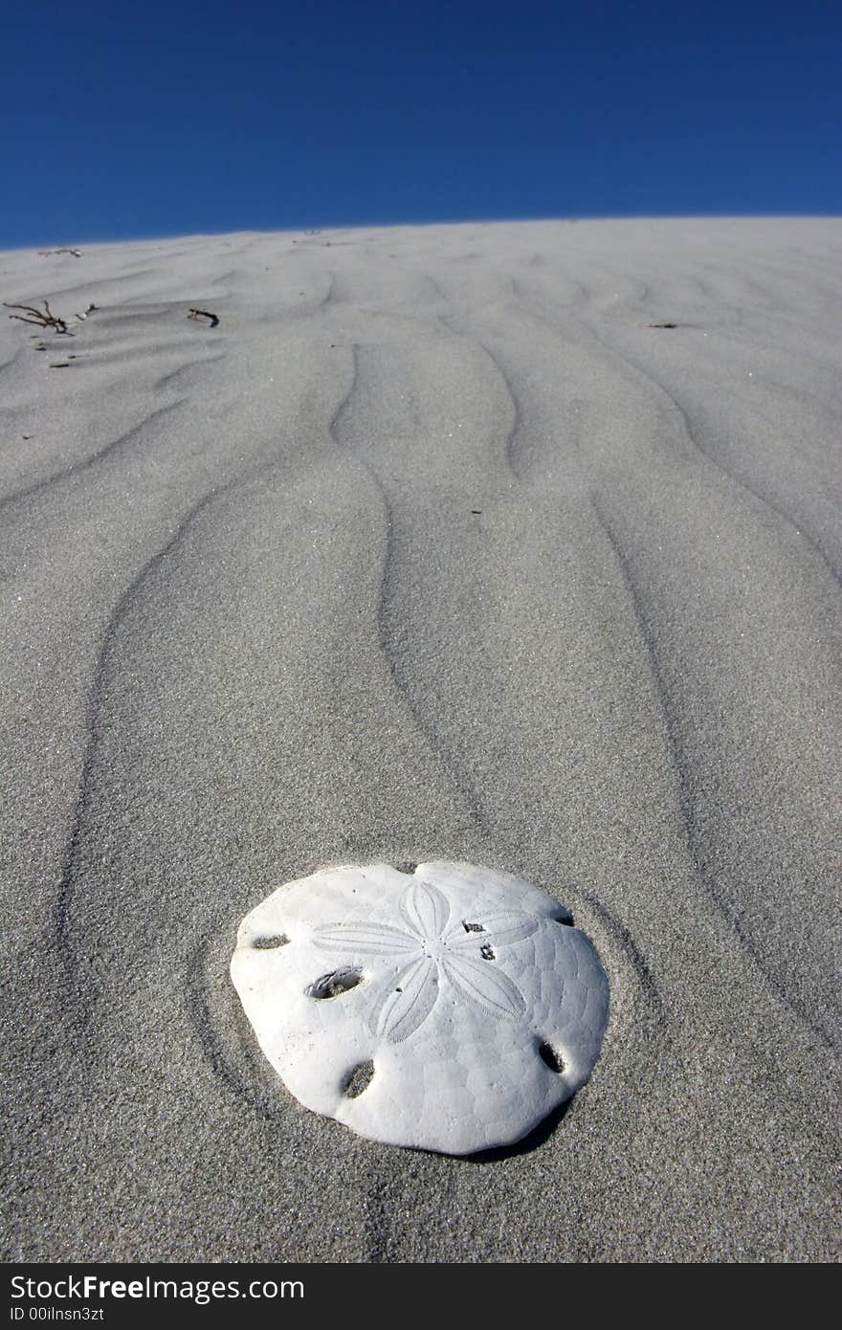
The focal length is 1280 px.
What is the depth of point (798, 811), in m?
0.382
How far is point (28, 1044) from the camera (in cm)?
30.4
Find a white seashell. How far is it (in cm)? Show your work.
Location: (423, 1002)
Edges: (232, 962), (602, 1039)
Size in pixels = sqrt((602 - 232)^2 + (1039 - 962)^2) = 378 px
Physical size ≈ 9.6 cm
Depth = focal length * physical size / size in pixels = 1280 * 9.6 / 378 = 32.5 cm
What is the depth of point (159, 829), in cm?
36.2
